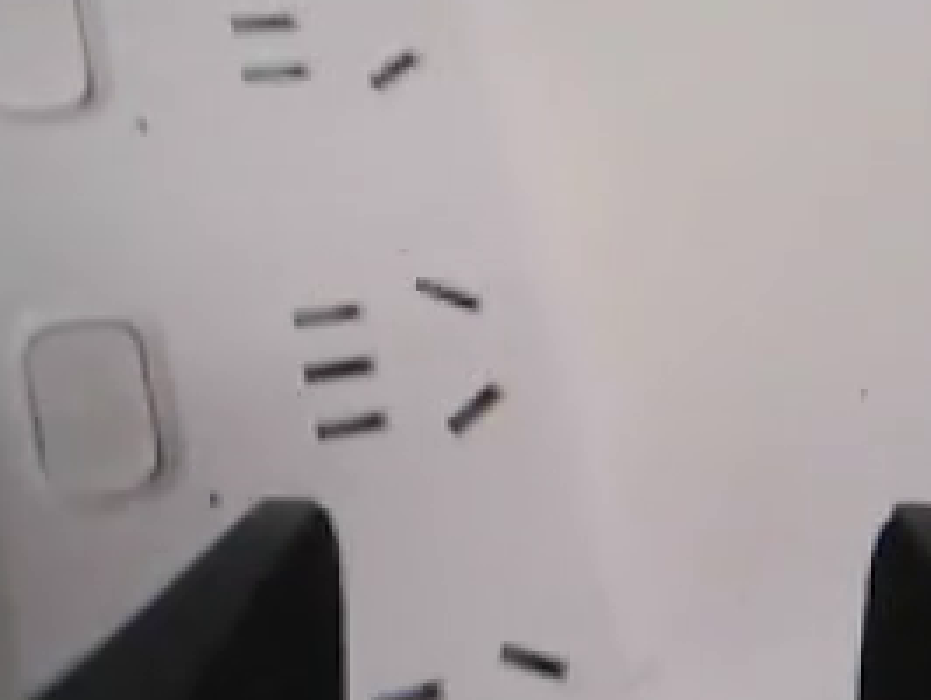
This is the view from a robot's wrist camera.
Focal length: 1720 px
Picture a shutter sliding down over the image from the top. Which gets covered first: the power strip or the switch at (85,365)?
the power strip
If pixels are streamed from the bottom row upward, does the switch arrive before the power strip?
yes
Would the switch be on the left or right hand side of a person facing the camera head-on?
right
